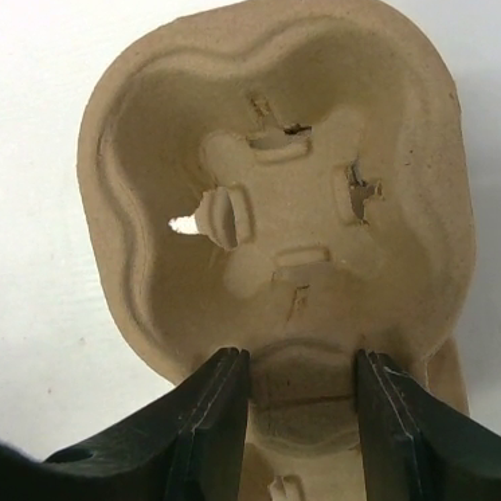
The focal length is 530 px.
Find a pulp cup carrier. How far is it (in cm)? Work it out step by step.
Location: (147, 124)
Endpoints: (120, 331), (474, 242)
Apparent size = sqrt((474 - 120)**2 + (331 - 242)**2) = 365 px
True size ~ 10.7 cm
Distance from the camera = focal length * true size / apparent size = 530 * 10.7 / 365 = 15.5 cm
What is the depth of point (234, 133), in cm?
17.8
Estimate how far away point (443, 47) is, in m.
0.282
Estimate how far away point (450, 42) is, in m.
0.282
